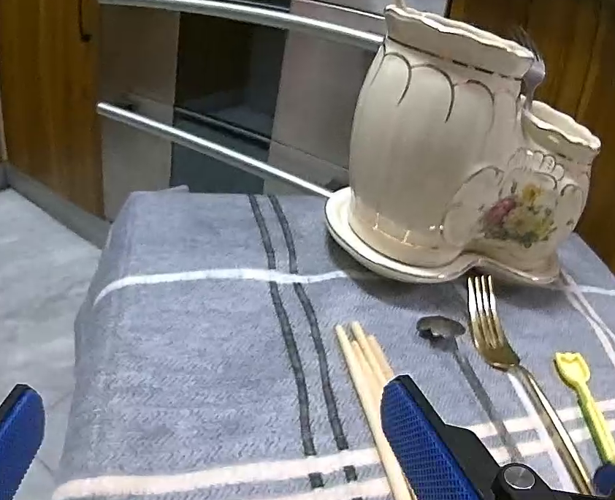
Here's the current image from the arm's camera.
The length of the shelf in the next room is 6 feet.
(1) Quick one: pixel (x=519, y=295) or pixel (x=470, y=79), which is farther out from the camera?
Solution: pixel (x=519, y=295)
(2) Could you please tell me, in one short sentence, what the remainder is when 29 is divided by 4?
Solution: The remainder is 1.
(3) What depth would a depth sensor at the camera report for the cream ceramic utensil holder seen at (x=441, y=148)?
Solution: roughly 21.0 cm
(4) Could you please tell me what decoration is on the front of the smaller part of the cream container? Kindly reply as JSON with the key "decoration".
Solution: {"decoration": "flowers"}
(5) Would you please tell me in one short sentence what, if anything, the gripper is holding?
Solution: The gripper's jaws are apart and it doesn't appear to be holding anything.
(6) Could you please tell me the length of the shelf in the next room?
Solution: 6 feet
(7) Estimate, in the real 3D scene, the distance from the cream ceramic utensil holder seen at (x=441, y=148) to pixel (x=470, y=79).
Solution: roughly 3.7 cm
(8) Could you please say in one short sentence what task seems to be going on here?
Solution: It looks like utensils are being sorted or put into the ceramic holder.
